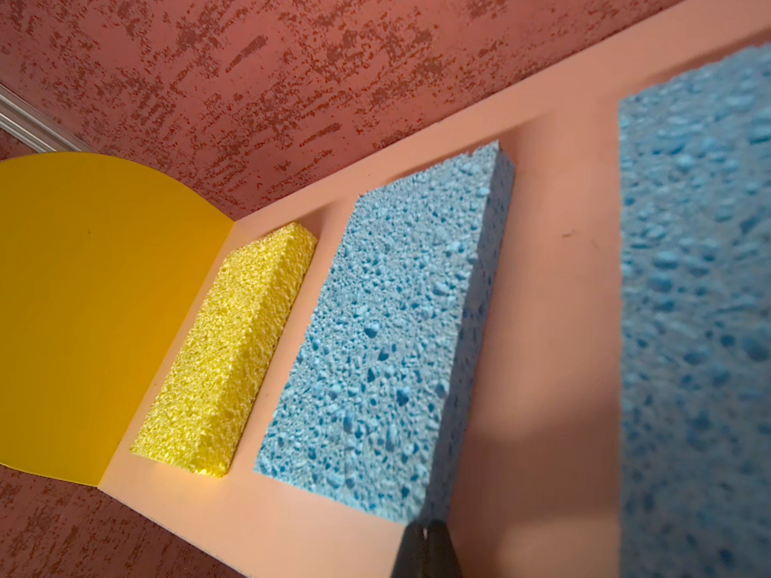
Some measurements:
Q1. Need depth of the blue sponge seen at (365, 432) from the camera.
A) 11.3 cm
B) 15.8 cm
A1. A) 11.3 cm

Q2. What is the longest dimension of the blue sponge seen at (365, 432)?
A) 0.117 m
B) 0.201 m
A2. A) 0.117 m

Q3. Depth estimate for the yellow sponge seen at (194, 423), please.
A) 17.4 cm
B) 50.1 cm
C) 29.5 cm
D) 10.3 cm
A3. A) 17.4 cm

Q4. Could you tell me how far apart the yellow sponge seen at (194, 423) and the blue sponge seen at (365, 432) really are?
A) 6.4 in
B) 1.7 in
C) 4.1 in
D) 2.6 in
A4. C) 4.1 in

